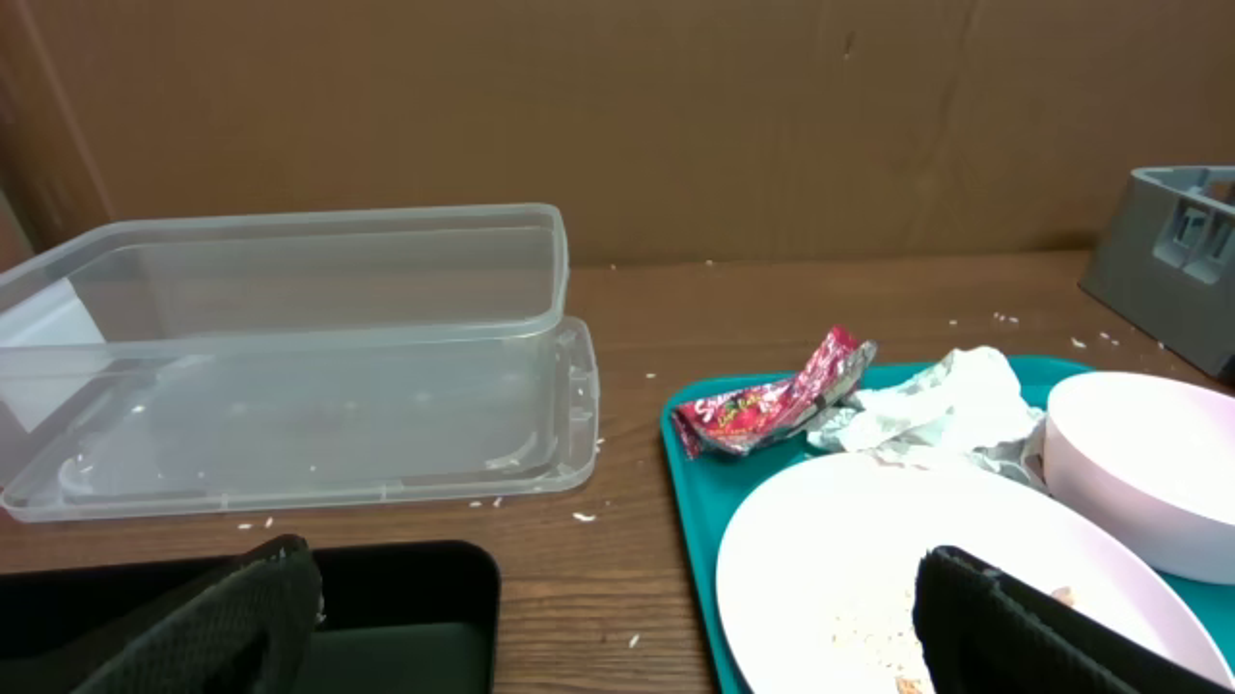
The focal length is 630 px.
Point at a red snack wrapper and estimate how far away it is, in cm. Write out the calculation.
Position in the image: (730, 423)
Edge pixels: (683, 447), (875, 348)
Size in the image = √((875 − 683)² + (447 − 348)²) = 216 px
Real size ≈ 13.5 cm
Depth = focal length × real size ÷ size in the image = 630 × 13.5 ÷ 216 = 39.4 cm
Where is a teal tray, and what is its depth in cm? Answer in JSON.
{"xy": [714, 479], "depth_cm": 34.9}
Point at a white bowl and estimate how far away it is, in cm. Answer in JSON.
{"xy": [1139, 455], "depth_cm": 34.9}
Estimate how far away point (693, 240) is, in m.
0.61
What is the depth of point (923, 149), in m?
0.58
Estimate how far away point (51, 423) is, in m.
0.36
